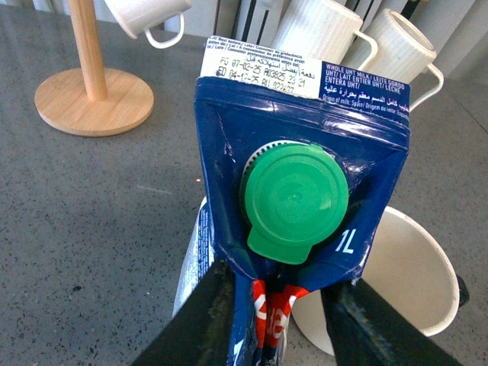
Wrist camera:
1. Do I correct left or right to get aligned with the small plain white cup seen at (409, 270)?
right
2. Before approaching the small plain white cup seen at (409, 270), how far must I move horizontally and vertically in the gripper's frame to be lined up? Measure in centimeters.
right: 11.6 / down: 9.9
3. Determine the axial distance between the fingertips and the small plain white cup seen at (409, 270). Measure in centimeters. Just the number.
8.9
